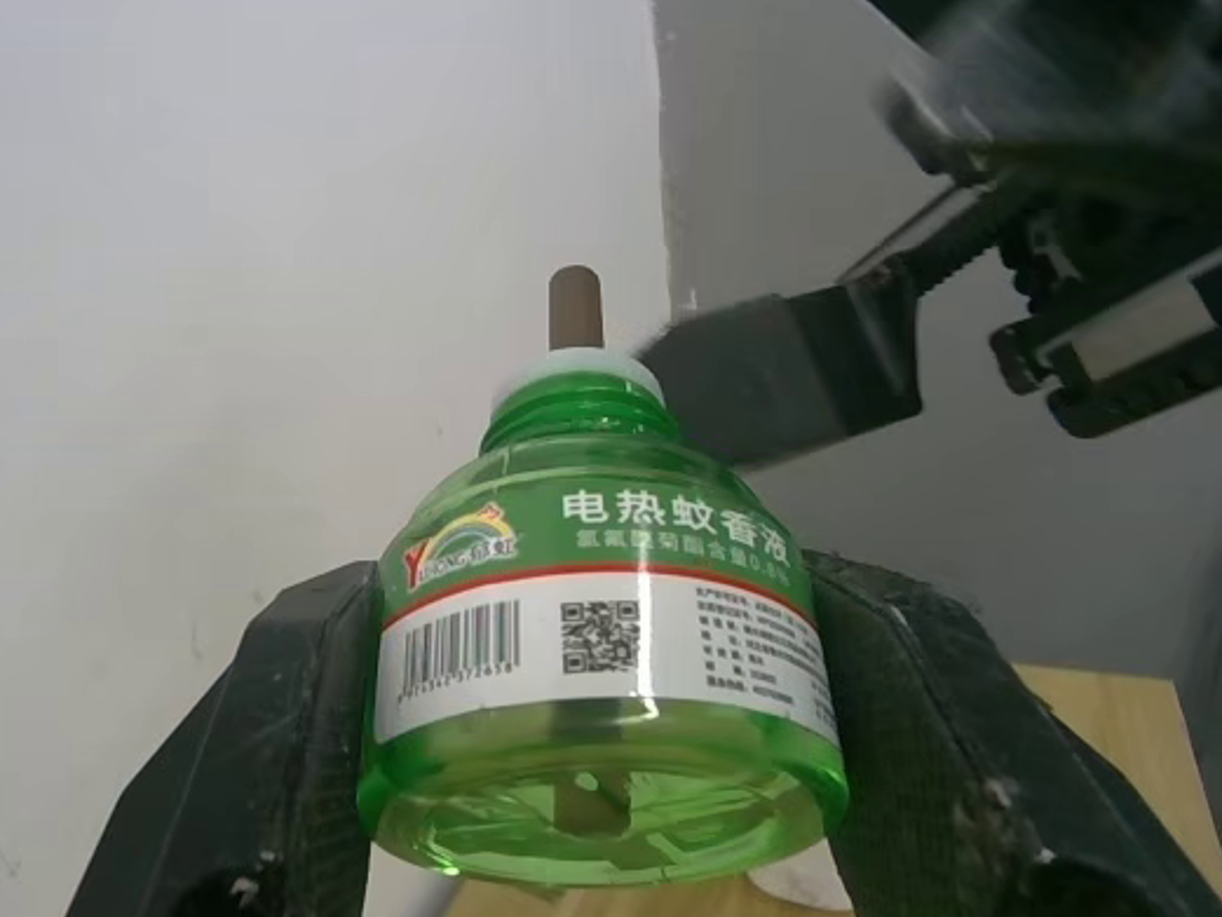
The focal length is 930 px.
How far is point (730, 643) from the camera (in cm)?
7.1
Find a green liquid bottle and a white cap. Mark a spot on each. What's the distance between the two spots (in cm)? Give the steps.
Green liquid bottle: pixel (599, 709), depth ≈ 6.6 cm
White cap: pixel (559, 362), depth ≈ 10.4 cm
Difference in the image plane ≈ 3.1 cm
Depth difference = 10.4 - 6.6 = 3.8 cm
Total distance = sqrt(difference in the image plane^2 + depth difference^2) = sqrt(3.1^2 + 3.8^2) = 4.9 cm
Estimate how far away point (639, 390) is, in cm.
10.0
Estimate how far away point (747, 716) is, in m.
0.069
